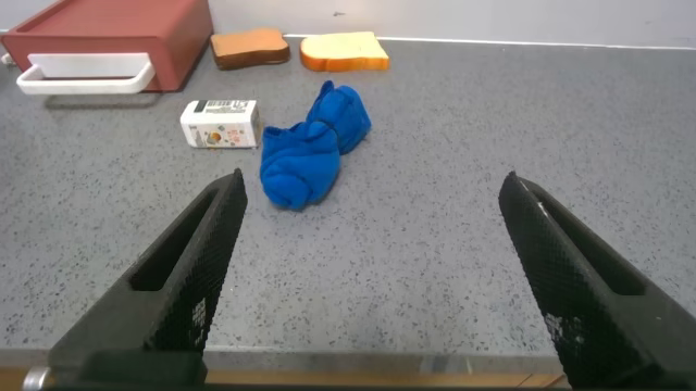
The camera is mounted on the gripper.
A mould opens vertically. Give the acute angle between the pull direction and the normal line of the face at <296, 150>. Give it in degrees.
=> 20°
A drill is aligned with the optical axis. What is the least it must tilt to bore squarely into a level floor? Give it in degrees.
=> 45°
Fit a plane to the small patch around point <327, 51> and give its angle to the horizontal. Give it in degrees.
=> 1°
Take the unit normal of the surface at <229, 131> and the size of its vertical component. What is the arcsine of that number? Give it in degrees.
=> 1°
